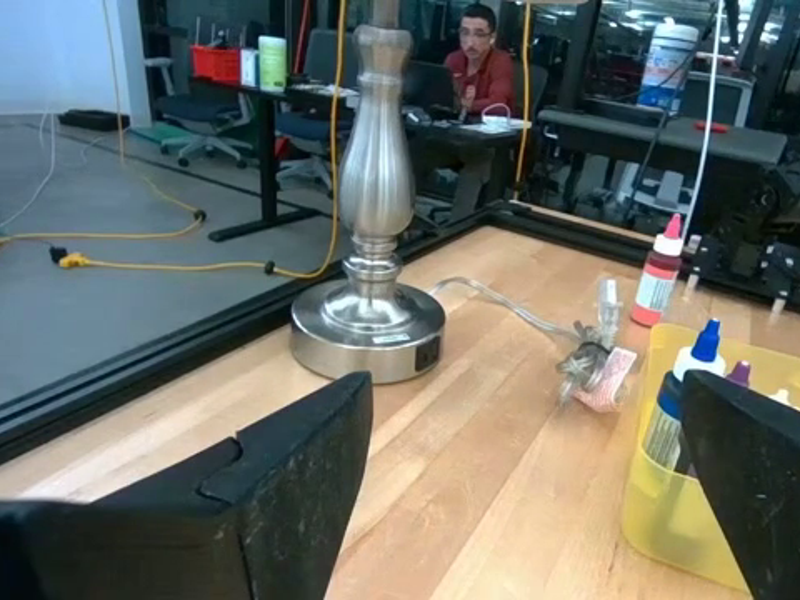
L/R of the yellow tray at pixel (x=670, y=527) w.r.t. gripper: right
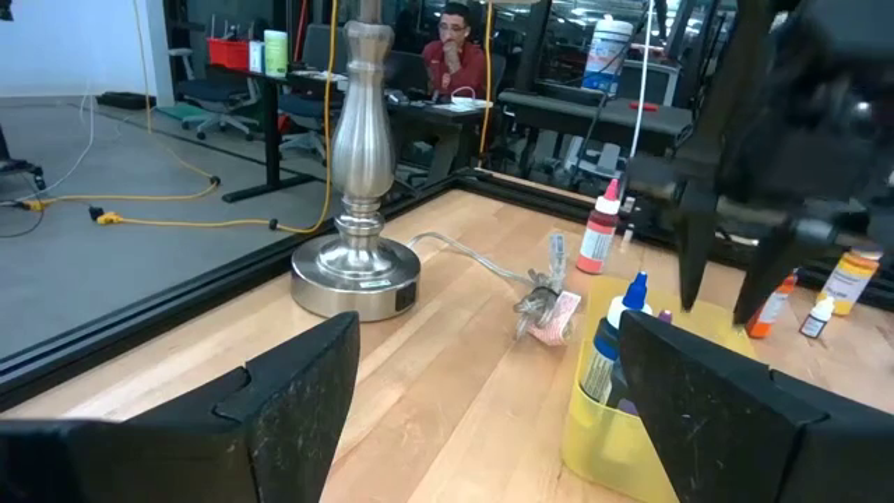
L/R of the yellow tray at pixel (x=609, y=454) w.r.t. gripper: right
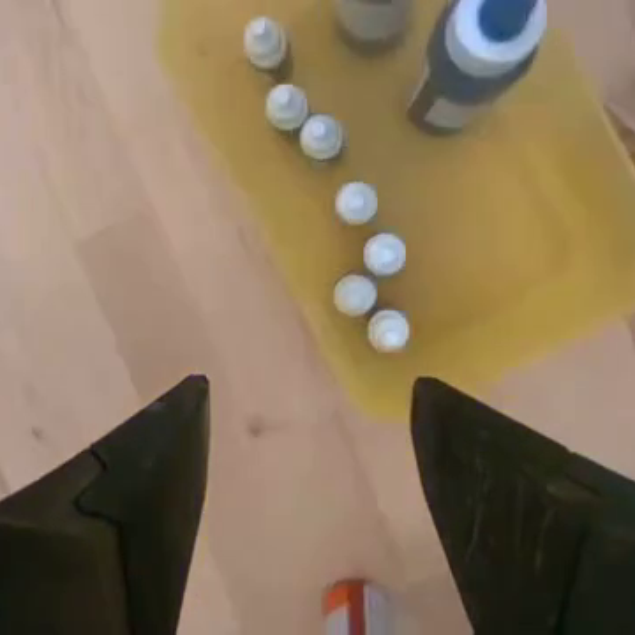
L/R of the yellow tray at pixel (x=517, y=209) w.r.t. gripper: right
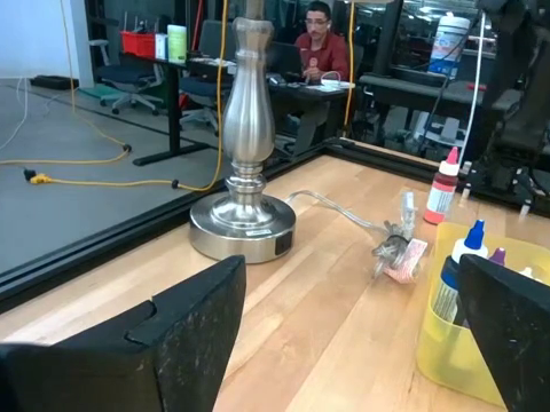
L/R of the yellow tray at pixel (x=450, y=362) w.r.t. gripper: right
